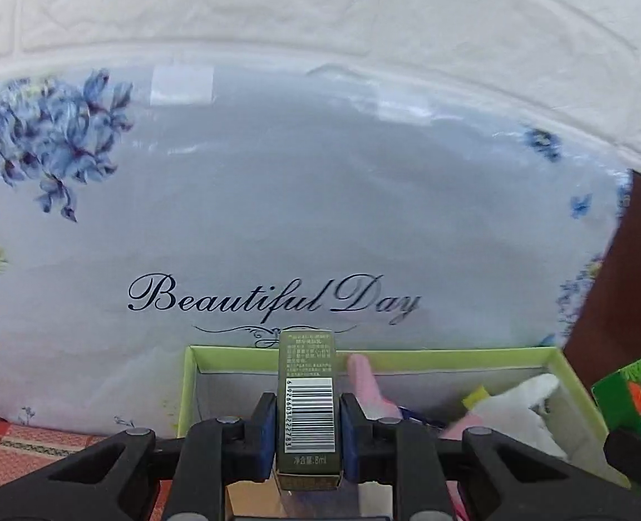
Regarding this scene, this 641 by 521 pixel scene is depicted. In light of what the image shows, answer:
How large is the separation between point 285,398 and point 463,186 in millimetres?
151

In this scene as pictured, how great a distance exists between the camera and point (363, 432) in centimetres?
10.2

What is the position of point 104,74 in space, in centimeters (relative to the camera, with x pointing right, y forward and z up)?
(-10.2, 16.5, 9.2)

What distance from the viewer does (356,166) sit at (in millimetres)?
203

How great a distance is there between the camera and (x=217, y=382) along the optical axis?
25.3 centimetres

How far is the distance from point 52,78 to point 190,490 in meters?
0.198

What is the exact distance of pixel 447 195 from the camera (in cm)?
21.8

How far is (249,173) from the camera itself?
0.196m

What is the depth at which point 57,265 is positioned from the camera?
19.7cm

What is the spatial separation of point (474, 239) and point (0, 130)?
0.270 m

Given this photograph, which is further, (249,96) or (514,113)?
(514,113)

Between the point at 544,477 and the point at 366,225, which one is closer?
the point at 544,477

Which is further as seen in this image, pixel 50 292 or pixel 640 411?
pixel 50 292

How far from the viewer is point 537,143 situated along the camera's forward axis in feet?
0.695

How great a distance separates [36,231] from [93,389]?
4.86 inches

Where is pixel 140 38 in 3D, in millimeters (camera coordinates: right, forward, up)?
(-89, 174, 115)

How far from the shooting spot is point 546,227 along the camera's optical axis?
0.238 metres
